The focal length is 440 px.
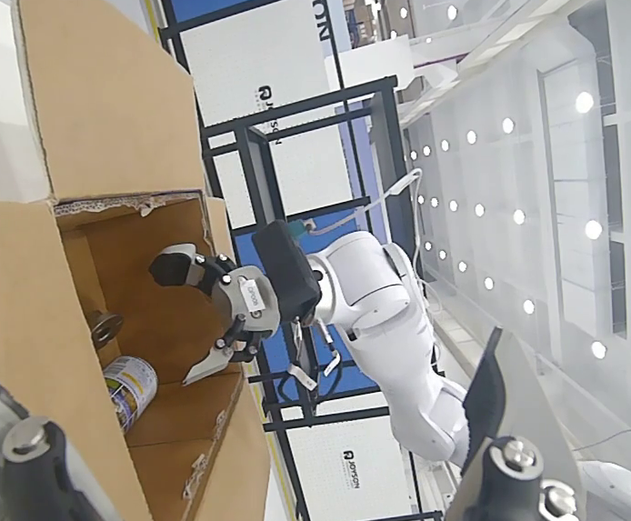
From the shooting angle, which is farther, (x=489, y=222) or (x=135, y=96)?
(x=489, y=222)

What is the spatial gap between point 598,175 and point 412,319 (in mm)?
5175

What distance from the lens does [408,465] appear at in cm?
304.6

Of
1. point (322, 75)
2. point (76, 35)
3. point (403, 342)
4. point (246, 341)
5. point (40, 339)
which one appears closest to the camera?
point (40, 339)

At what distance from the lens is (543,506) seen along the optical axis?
0.075 m

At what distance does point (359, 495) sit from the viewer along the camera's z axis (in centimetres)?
312.8

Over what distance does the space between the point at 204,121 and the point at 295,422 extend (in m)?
2.523

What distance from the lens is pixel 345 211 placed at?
3214 mm

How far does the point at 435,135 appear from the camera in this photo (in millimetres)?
6928

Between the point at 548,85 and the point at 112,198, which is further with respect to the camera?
the point at 548,85

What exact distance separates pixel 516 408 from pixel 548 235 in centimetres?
597.2

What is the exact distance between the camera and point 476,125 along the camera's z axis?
6.298 metres

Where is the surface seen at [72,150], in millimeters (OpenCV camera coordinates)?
(-126, -58, 222)

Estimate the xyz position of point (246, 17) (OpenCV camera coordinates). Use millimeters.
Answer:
(-457, -1601, 3017)

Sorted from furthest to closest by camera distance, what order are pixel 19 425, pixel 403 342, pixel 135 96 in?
pixel 403 342 → pixel 135 96 → pixel 19 425

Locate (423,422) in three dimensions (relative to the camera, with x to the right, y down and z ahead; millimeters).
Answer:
(137, 204, 542)

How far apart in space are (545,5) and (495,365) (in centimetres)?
550.1

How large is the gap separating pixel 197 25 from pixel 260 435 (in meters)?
3.168

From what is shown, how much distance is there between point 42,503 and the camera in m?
0.064

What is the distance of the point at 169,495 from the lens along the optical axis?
306mm

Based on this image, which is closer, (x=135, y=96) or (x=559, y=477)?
(x=559, y=477)

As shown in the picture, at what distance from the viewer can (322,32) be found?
304.2 cm

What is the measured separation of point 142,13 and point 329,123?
2141 mm
